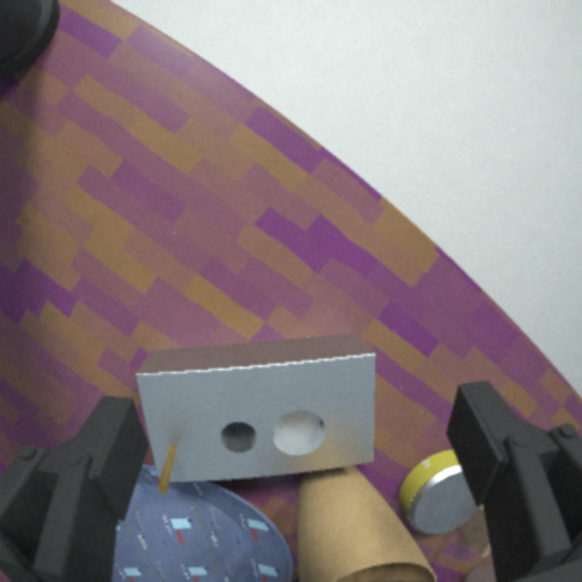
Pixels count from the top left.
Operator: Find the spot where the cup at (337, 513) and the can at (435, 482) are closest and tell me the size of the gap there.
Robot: 33 mm
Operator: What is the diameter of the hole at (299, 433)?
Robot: 37 mm
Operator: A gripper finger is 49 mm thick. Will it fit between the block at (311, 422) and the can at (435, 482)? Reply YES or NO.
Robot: YES
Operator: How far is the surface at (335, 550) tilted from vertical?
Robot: 3 deg
